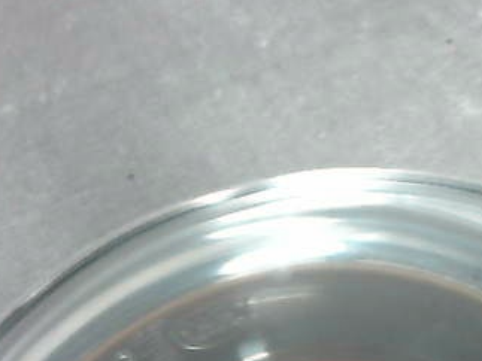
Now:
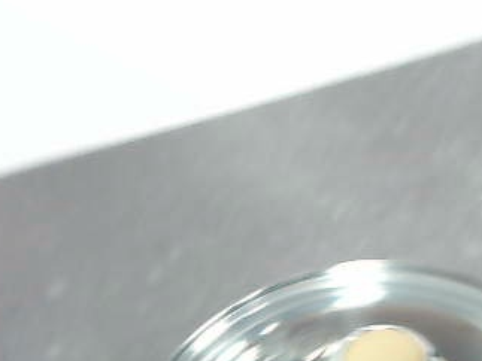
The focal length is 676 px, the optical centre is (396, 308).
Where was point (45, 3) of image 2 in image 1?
out of view
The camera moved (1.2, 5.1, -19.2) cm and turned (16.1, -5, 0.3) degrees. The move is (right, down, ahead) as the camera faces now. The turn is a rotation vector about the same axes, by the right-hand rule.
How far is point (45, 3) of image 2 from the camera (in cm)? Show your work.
Match in image 1: out of view, so can't triangulate
Depth ~ 61.0 cm
